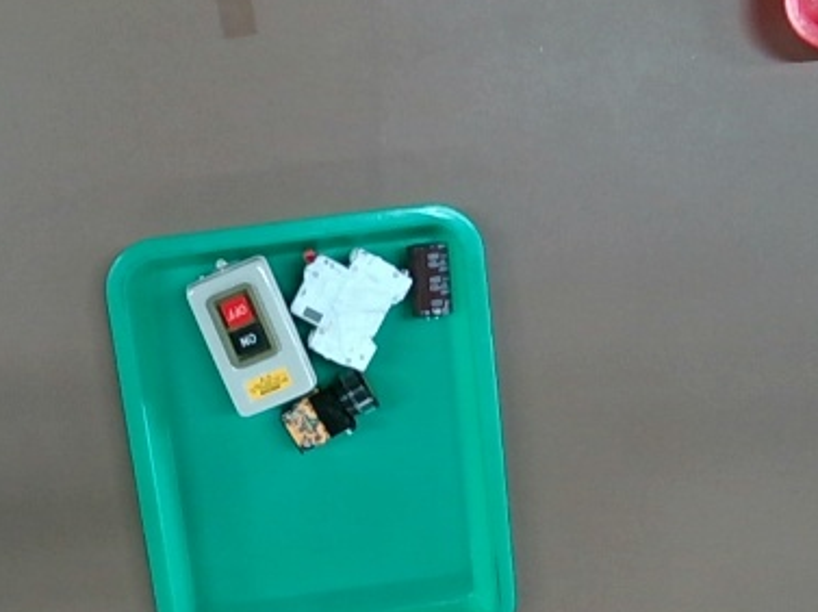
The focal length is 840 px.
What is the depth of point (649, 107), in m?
0.599
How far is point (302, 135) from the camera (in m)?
0.593
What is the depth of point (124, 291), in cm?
58.1
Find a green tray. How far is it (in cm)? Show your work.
Pixel: (359, 550)
Opposite edges: (135, 466), (497, 419)
Size in pixels = sqrt((497 - 135)^2 + (466 - 419)^2) = 365 px
Real size ≈ 26.1 cm
Depth = focal length * real size / size in pixels = 840 * 26.1 / 365 = 60.1 cm
